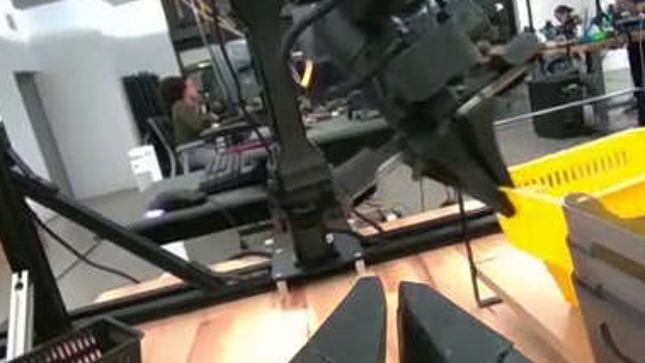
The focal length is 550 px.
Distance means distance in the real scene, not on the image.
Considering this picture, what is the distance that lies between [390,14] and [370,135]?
71.2 cm

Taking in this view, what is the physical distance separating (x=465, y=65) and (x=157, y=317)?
55.6cm

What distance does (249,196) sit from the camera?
1.053 meters

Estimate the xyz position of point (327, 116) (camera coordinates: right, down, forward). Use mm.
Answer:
(14, -163, 1405)

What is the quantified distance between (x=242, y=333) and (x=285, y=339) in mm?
66

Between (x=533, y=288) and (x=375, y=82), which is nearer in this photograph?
(x=375, y=82)

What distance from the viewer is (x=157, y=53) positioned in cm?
472.9

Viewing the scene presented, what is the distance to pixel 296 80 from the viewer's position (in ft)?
2.383

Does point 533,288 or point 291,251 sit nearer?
point 533,288

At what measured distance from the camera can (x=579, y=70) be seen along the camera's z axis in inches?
150.47

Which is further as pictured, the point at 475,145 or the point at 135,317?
the point at 135,317

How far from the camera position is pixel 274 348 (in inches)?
22.99

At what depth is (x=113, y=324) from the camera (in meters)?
0.620

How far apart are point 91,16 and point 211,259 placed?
4.324m

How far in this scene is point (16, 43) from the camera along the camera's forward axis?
4.559 m

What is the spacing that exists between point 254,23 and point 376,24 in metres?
0.319

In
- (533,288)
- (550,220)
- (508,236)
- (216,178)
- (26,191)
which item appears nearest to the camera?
(550,220)

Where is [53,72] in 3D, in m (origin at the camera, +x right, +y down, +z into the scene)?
(-2.217, -0.896, 4.650)

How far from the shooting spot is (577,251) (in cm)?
28.7

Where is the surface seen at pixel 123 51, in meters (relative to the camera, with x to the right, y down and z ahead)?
(-1.657, -1.076, 4.692)

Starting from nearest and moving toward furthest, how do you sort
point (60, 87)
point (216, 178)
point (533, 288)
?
1. point (533, 288)
2. point (216, 178)
3. point (60, 87)

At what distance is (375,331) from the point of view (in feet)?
0.256

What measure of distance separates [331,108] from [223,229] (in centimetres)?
51.9
